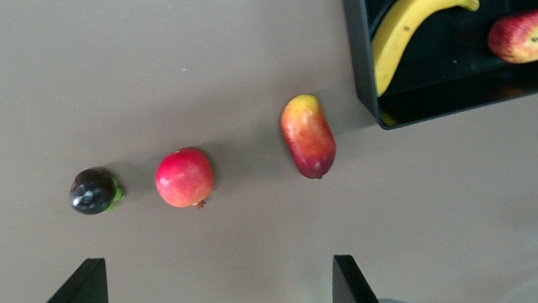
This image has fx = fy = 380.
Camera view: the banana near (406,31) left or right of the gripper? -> Confirmed: right.
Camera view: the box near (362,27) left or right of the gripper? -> Confirmed: right.
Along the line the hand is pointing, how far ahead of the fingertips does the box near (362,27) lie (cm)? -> 28 centimetres along the approach axis.
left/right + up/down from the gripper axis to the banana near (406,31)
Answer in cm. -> Move 22 centimetres right and 15 centimetres up.
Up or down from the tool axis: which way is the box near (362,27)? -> You'd move up.
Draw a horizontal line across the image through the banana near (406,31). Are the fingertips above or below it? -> The fingertips appear below the banana near (406,31) in the image.
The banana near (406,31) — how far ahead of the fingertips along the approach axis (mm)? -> 345 millimetres along the approach axis.
